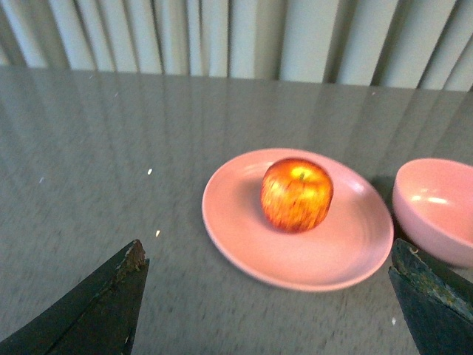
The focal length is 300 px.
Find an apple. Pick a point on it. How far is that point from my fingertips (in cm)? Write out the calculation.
Where the fingertips would meet: at (262, 243), depth: about 10.2 cm
Apple: at (296, 194), depth: about 26.3 cm
Ahead = object depth - fingertip depth = 26.3 - 10.2 = 16.1 cm
Right of the fingertips: about 4.5 cm
Down from the fingertips: about -1.0 cm
Distance = sqrt(ahead^2 + right^2 + down^2) = sqrt(16.1^2 + 4.5^2 + (-1.0)^2) = 16.7 cm
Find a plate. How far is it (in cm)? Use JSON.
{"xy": [236, 222], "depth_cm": 31.3}
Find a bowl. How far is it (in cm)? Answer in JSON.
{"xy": [436, 206], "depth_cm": 34.4}
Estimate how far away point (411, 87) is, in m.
0.658
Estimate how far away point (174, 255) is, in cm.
28.5
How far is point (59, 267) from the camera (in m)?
0.268
